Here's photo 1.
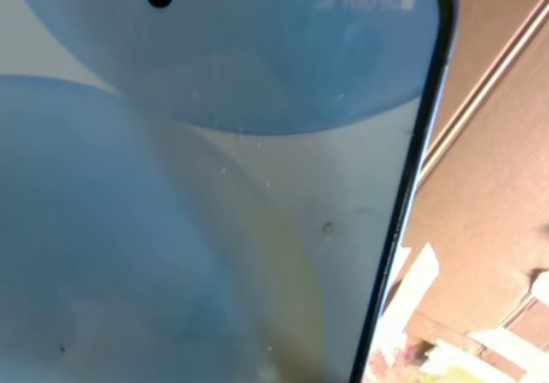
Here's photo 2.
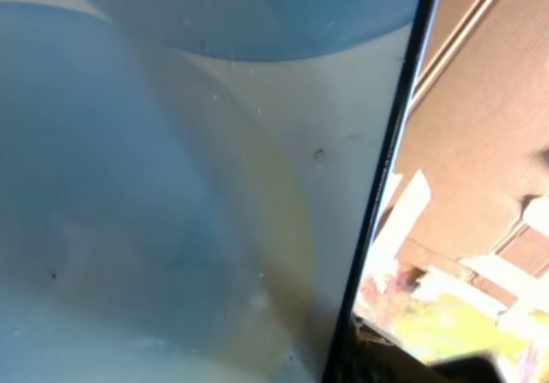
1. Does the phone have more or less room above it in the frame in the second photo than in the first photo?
less
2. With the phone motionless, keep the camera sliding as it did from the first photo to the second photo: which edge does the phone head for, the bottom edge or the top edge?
the top edge
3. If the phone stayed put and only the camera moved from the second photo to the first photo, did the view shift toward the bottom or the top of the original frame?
the top
